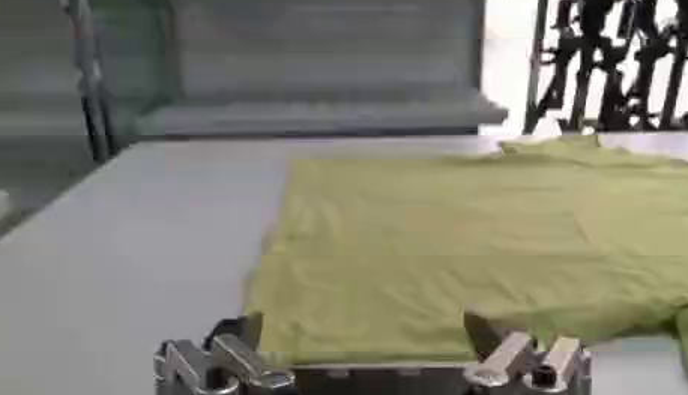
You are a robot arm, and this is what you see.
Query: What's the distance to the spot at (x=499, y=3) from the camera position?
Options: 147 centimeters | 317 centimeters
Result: 147 centimeters
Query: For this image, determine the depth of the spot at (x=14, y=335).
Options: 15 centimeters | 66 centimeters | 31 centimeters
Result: 31 centimeters
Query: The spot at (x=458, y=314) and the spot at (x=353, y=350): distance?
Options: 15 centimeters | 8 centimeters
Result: 8 centimeters
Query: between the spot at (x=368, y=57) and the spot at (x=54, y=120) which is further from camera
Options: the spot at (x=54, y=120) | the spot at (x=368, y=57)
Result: the spot at (x=368, y=57)
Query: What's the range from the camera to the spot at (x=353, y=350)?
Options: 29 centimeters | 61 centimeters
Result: 29 centimeters
